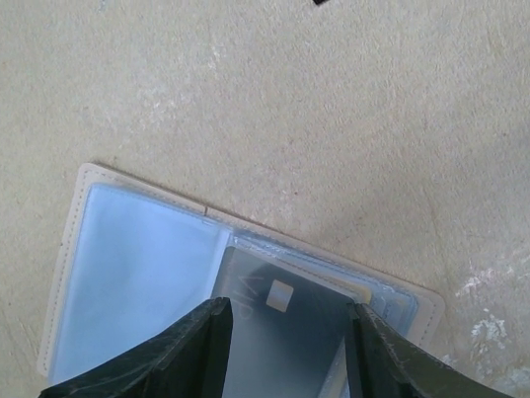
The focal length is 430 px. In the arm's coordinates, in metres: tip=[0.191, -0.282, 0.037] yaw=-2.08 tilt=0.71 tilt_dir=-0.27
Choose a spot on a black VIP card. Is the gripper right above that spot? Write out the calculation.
Black VIP card: pixel (289, 310)
Going straight down, the gripper lands at: (299, 293)
Offset right in the picture ≈ -0.004 m
Offset up in the picture ≈ -0.008 m
Picture right, in the arm's axes = (cos(yaw), sin(yaw)) = (cos(-2.08), sin(-2.08)) = (-0.487, -0.873)
Picture up, in the arm's axes = (-sin(yaw), cos(yaw)) = (0.873, -0.487)
Move = offset right × picture right + offset up × picture up = -0.004 × (-0.487, -0.873) + (-0.008) × (0.873, -0.487) = (-0.005, 0.007) m
Goal = tip + move = (0.191, -0.282) + (-0.005, 0.007) = (0.186, -0.275) m
Distance to move = √((-0.005)² + 0.007²) = 0.009 m
Lined up (within 0.02 m)? 0.009 < 0.02, so yes
